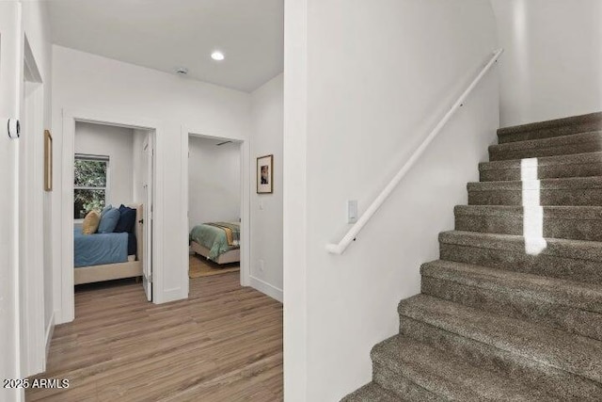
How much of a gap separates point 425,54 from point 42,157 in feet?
9.43

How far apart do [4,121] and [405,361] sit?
208 centimetres

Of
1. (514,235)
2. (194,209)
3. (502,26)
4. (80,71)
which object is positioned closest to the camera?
(514,235)

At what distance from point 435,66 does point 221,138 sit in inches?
108

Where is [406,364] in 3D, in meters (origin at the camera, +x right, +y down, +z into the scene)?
(0.52, 0.81, 1.46)

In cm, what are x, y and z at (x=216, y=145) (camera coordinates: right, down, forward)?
(-201, -133, 706)

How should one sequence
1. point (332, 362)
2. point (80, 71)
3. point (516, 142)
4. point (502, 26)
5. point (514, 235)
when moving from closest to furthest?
point (332, 362) < point (514, 235) < point (516, 142) < point (80, 71) < point (502, 26)

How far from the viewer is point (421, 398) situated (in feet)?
4.46

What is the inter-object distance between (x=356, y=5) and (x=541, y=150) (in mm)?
1919

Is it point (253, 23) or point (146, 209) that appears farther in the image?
point (146, 209)

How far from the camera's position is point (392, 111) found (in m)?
1.77

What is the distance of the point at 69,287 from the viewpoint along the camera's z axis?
9.67 ft

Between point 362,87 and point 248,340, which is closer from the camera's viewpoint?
point 362,87

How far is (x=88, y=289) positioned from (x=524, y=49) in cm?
619

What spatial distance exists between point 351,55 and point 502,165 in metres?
1.64

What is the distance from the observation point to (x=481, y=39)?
2570 millimetres

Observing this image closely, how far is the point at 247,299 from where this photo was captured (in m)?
3.60

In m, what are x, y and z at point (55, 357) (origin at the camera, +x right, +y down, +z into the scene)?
(-1.88, 1.20, 2.26)

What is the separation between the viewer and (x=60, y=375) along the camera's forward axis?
80.4 inches

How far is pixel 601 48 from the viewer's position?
2.88 meters

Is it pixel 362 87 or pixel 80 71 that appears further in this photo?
pixel 80 71

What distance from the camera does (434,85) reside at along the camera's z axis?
206 centimetres

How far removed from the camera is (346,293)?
1523 mm
